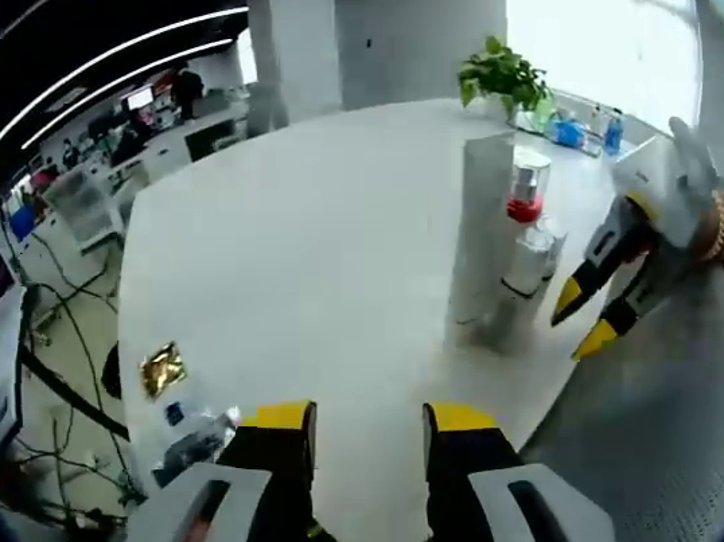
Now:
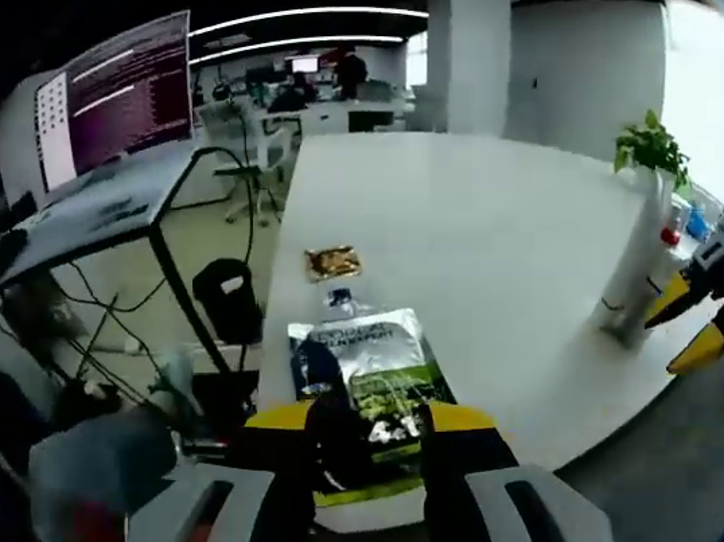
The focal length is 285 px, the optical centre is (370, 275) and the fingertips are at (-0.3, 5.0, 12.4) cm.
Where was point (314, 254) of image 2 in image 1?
[146, 366]
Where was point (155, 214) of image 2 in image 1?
[14, 408]
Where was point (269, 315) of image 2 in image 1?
[132, 450]
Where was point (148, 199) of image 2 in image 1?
[6, 389]
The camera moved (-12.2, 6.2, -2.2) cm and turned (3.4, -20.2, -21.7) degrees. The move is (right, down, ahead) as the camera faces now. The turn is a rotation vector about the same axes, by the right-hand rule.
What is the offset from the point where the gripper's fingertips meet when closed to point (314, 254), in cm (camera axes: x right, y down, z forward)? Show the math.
Same point in image 1: (146, 366)
Lens distortion: too large to triangulate
Estimated depth ≈ 35.0 cm
Right of the camera = (x - centre x) * depth / focal length = (314 - 370) * 35.0 / 285 = -6.9 cm
Down from the camera = (y - centre y) * depth / focal length = (254 - 275) * 35.0 / 285 = -2.6 cm
From the fingertips = (right, down, depth) - fingertips = (-6.9, -2.6, 35.0) - (-0.3, 5.0, 12.4) = (-6.6, -7.6, 22.6) cm
Between the fingers? no
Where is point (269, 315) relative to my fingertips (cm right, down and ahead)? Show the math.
Same point in image 1: (132, 450)
Lens distortion: too large to triangulate
Estimated depth ≈ 26.9 cm
Right of the camera ≈ -10.0 cm
Down from the camera ≈ 4.0 cm
From the fingertips = (right, down, depth) - fingertips = (-10.0, 4.0, 26.9) - (-0.3, 5.0, 12.4) = (-9.7, -1.0, 14.5) cm
Between the fingers? no
